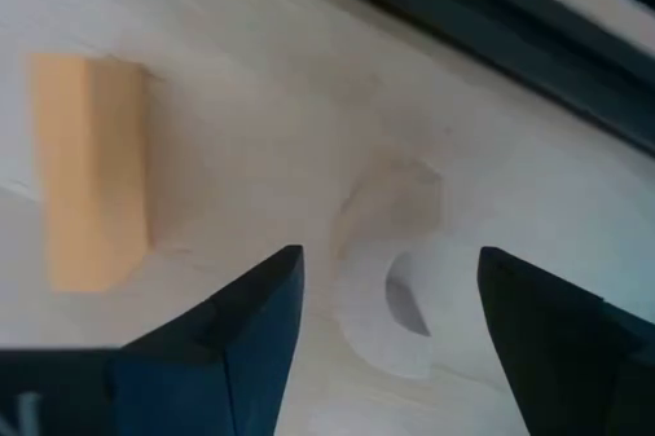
- A speaker who always confuses left and right asks for 'the left one' of the orange block at (89, 171) and the pale arch-shaped block at (396, 293) in this picture. Which do they actually want, the pale arch-shaped block at (396, 293) or the orange block at (89, 171)?
= the pale arch-shaped block
- If you read the image row by row starting at the bottom edge, which of the pale arch-shaped block at (396, 293) or the orange block at (89, 171) comes up first?
= the pale arch-shaped block
- To make space for a caption beside the orange block at (89, 171), away from the pale arch-shaped block at (396, 293), should the image be padded on the right or left edge?
= left
- To stretch a string straight from the camera to one object, which needs the shorter string, the pale arch-shaped block at (396, 293) or the orange block at (89, 171)?
= the orange block
